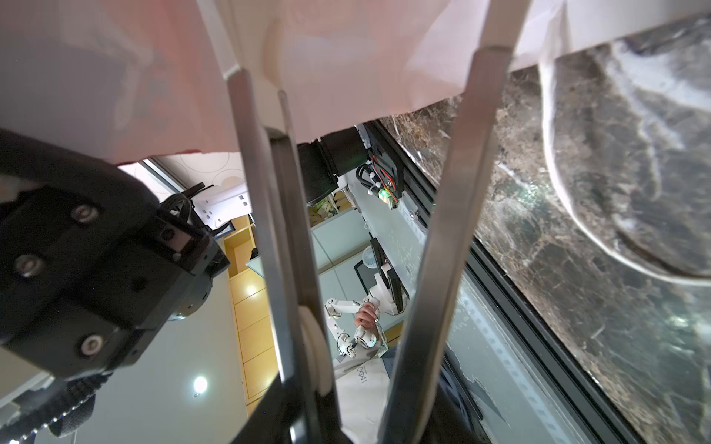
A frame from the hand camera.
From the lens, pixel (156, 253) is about 11.1 cm away.
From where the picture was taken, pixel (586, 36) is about 8.5 cm away.
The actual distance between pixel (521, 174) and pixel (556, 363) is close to 14.4 cm.
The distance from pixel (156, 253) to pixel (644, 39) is 18.9 cm.
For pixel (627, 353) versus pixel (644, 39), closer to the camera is pixel (644, 39).
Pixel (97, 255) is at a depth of 9.9 cm.
